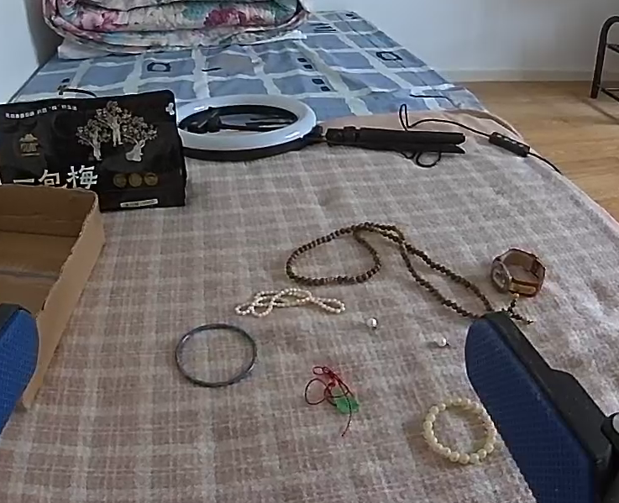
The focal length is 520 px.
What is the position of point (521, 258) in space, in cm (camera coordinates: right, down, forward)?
(22.8, 1.4, 52.7)

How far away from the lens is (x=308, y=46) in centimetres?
130.6

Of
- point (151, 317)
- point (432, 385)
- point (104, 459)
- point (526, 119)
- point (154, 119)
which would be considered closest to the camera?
point (104, 459)

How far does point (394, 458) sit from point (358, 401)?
6.0cm

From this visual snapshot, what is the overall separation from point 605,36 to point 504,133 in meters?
1.490

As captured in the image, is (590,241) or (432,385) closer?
(432,385)

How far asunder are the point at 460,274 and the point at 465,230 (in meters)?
0.081

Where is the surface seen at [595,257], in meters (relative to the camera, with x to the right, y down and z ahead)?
(0.335, 0.019, 0.542)

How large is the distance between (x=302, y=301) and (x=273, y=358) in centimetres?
7.3

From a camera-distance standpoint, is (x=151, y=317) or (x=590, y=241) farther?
(x=590, y=241)

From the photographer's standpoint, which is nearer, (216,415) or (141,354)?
(216,415)

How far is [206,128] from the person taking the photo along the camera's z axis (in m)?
0.807

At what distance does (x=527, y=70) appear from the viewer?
6.758 feet

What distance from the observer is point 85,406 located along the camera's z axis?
377mm

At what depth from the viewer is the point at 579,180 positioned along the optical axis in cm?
137.6

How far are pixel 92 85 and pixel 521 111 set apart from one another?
1496 millimetres

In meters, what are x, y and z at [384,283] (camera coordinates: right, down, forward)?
(0.074, 0.032, 0.511)

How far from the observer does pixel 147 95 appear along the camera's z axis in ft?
1.793

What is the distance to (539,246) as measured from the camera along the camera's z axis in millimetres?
561

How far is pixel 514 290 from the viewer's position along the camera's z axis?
49.6 cm

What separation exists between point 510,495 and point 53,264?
1.567 ft

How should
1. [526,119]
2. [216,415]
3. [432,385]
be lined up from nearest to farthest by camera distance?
[216,415] → [432,385] → [526,119]

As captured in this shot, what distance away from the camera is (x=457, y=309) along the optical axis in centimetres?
47.8
